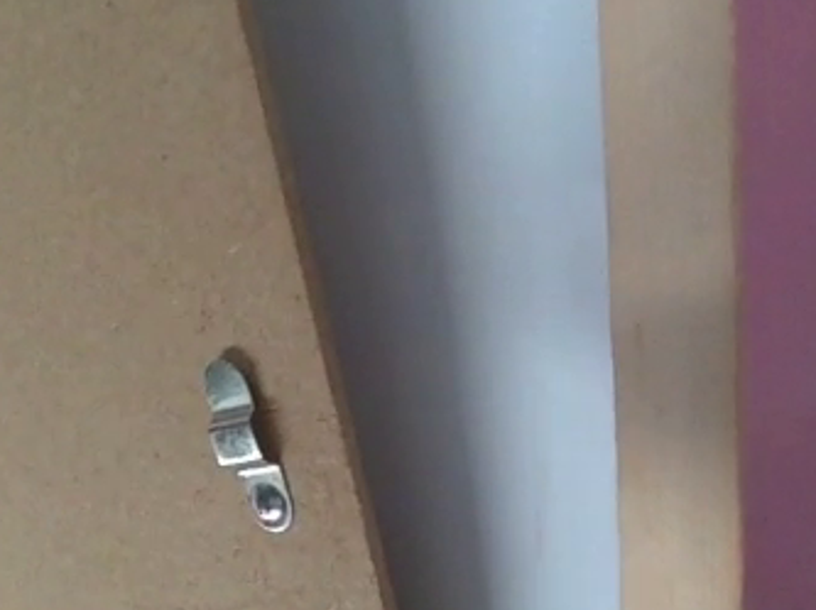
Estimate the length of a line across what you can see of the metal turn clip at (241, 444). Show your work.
Physical span: about 2.4 cm
Opposite edges: (211, 363), (275, 532)
Apparent span = sqrt((275 - 211)^2 + (532 - 363)^2) = 181 px
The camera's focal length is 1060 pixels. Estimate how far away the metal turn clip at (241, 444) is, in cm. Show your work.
Depth = focal length * physical span / apparent span = 1060 * 2.4 / 181 = 14.1 cm
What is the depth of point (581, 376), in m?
0.133
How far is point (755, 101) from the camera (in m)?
0.088
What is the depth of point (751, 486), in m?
0.091
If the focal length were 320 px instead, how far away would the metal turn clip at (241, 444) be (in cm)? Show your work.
Depth = focal length * physical span / apparent span = 320 * 2.4 / 181 = 4.2 cm
